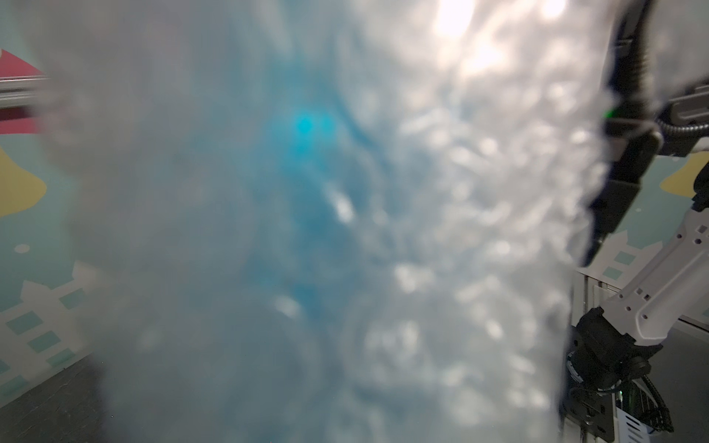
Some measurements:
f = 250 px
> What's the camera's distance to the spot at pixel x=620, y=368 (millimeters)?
384 mm
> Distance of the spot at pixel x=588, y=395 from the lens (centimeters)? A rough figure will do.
43 cm
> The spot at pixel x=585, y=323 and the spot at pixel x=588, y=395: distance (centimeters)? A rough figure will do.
13 cm
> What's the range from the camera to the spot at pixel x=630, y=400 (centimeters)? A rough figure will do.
45 cm
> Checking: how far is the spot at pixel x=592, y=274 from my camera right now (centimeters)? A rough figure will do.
65 cm
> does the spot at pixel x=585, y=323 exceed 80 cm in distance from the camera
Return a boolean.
false
